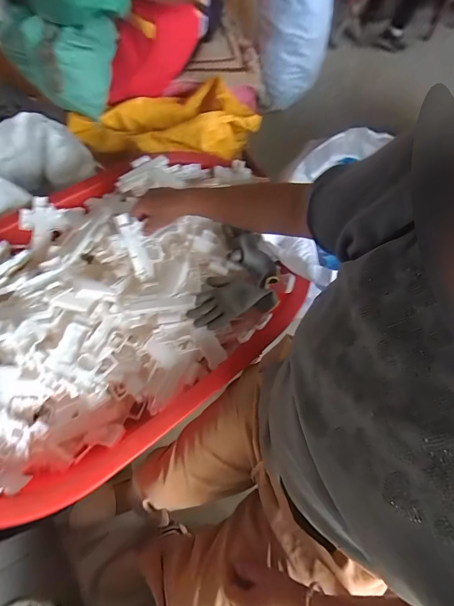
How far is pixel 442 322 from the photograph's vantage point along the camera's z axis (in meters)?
0.208

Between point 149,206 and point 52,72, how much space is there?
1.824 feet

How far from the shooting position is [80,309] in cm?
63.9

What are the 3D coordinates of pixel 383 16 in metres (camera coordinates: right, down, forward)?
(1.041, -1.906, 2.015)

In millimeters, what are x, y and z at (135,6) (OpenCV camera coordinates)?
(-213, -693, 708)

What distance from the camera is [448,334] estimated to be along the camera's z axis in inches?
7.99

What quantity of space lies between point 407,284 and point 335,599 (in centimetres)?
41.6

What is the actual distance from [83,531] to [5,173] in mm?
998

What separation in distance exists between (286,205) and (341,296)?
22.1 cm

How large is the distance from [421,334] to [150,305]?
1.610 ft

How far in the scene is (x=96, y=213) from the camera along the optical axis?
73.5cm

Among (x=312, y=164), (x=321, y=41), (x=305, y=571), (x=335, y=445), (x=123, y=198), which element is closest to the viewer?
(x=335, y=445)

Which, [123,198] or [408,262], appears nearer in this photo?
[408,262]

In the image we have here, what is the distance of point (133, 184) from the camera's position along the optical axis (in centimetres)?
71.8

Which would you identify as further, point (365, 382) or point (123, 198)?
point (123, 198)

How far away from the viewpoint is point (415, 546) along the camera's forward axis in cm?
20.6

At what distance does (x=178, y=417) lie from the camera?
536mm

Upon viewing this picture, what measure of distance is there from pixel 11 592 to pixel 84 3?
3.933 feet

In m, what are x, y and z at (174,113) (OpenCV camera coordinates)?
(-0.164, -0.595, 0.950)

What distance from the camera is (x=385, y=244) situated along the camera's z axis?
0.821ft

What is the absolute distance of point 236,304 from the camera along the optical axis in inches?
24.51

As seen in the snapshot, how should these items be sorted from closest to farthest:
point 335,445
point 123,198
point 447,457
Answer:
point 447,457
point 335,445
point 123,198

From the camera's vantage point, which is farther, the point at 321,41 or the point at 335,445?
the point at 321,41
